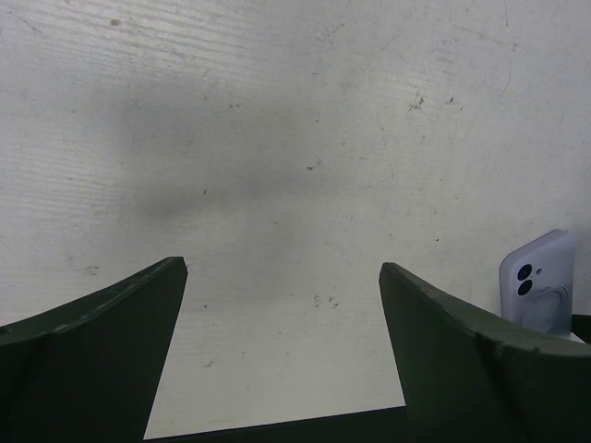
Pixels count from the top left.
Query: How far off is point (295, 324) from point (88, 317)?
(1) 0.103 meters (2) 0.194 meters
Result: 2
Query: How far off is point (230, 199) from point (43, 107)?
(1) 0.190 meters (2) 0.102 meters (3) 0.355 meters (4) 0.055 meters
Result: 2
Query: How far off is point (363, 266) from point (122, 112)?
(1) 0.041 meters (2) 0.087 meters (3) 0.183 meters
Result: 3
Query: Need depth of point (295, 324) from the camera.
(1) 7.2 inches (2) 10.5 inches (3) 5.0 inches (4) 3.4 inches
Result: 2
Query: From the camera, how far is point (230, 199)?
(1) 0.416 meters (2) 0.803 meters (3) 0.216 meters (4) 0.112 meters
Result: 3
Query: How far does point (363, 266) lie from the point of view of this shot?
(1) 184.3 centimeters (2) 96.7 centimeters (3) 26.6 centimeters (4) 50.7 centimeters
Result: 3
